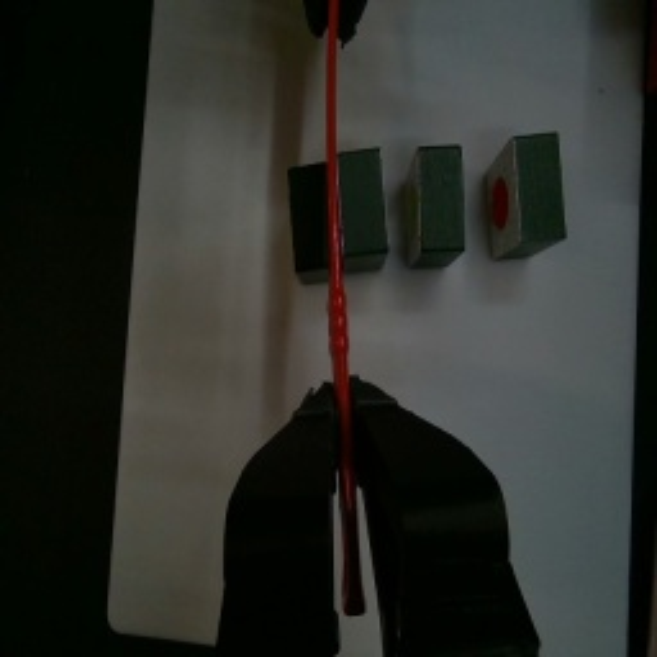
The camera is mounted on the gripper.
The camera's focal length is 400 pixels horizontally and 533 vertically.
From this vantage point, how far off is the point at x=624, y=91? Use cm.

It's 22.1 centimetres away.

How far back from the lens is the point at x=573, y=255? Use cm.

Approximately 21.9 centimetres.

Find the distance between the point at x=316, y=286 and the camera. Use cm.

22.3 centimetres.

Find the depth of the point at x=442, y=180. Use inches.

Maybe 7.2 inches.

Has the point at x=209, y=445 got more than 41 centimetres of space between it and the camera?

no

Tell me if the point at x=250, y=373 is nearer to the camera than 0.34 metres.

yes

